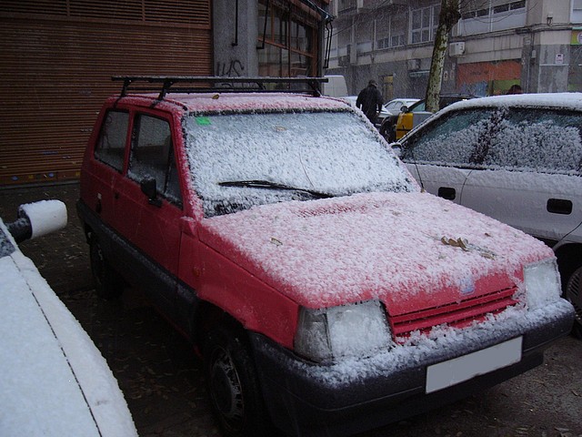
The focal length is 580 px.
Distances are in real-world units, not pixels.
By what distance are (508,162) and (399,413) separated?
8.52ft

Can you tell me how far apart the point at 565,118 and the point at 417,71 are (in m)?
32.7

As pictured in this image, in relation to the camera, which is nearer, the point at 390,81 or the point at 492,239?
the point at 492,239

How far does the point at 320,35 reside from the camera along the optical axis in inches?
669

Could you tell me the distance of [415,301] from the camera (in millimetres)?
2418

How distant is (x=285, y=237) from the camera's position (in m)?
2.76

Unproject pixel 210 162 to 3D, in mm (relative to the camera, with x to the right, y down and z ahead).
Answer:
(-447, -311, 3236)

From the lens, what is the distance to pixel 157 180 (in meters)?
3.51

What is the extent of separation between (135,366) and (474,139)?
3.06 meters

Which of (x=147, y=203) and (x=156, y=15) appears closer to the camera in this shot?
(x=147, y=203)

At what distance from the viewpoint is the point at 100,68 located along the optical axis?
32.6ft

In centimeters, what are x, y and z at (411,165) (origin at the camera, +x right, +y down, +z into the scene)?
(104, -46, 504)

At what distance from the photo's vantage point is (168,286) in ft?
10.7

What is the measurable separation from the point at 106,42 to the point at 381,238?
8.51 metres

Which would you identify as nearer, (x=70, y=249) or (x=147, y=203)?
(x=147, y=203)

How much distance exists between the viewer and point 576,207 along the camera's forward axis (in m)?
3.91

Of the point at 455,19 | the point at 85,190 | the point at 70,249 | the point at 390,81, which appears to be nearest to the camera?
the point at 85,190

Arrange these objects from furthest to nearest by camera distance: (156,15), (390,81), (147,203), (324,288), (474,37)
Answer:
(390,81), (474,37), (156,15), (147,203), (324,288)

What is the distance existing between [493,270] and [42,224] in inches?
81.6

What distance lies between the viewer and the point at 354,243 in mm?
2727

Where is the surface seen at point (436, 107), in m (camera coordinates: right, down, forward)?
(3.51, -2.68, 14.11)

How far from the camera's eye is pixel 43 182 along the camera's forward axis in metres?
9.67

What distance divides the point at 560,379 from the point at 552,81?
26.3m
